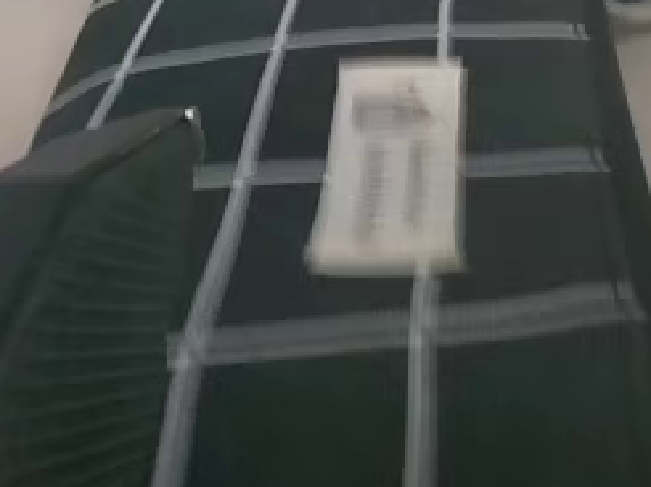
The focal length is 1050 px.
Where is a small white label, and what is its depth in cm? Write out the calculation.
Position in the image: (387, 218)
Edge pixels: (326, 166), (458, 170)
Size in pixels = sqrt((458 - 326)^2 + (170 - 166)^2) = 132 px
True size: about 2.5 cm
Distance = focal length * true size / size in pixels = 1050 * 2.5 / 132 = 19.9 cm
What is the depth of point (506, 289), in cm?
17.0
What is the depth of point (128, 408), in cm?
7.8
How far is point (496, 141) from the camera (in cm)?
19.8
